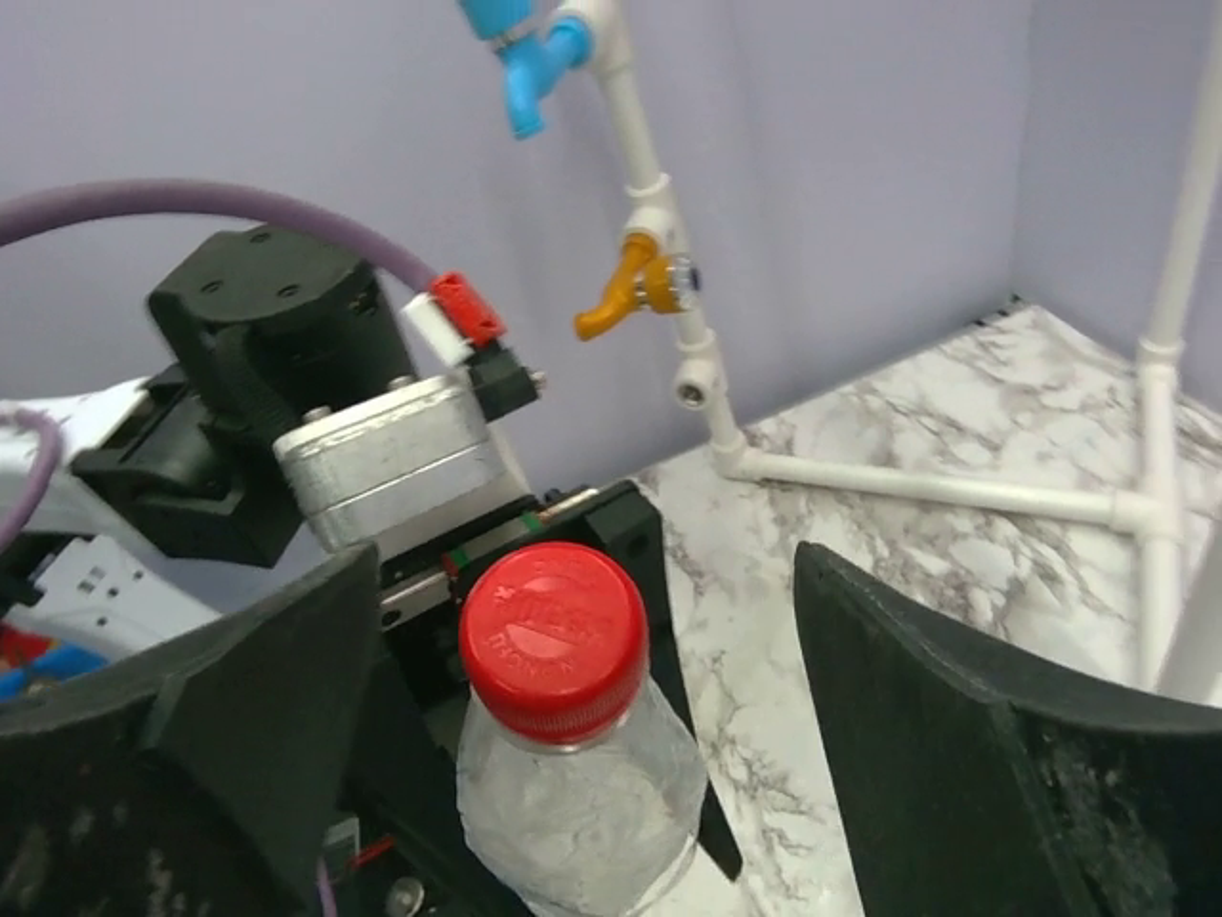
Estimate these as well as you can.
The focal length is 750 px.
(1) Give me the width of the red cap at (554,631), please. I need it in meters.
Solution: Probably around 0.031 meters.
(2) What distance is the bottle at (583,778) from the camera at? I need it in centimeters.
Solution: Estimated at 14.4 centimeters.
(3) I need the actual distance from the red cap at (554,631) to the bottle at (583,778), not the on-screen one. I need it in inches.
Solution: Close to 1.5 inches.
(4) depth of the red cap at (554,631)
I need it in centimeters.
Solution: It's roughly 12.4 centimeters from the lens.
